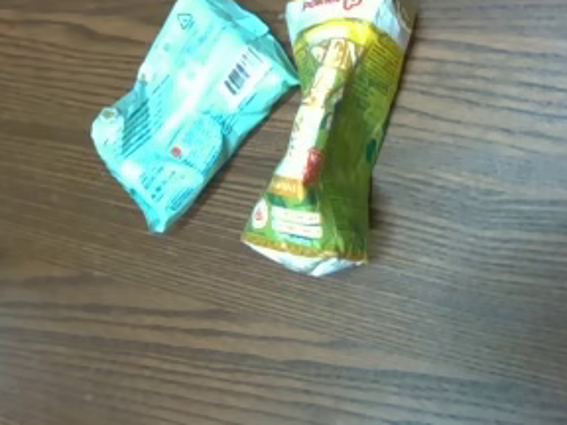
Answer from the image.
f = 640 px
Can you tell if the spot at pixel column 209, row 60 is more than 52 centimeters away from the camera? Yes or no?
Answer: No.
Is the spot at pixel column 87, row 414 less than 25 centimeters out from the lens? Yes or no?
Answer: No.
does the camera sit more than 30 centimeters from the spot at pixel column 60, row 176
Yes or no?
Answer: Yes.
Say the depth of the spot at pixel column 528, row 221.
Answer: 30 centimeters.
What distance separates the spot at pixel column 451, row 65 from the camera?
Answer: 31 centimeters.
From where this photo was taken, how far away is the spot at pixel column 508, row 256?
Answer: 31 centimeters.
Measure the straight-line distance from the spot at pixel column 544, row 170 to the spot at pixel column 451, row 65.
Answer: 7 centimeters.
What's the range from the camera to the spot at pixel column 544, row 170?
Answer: 30 centimeters.
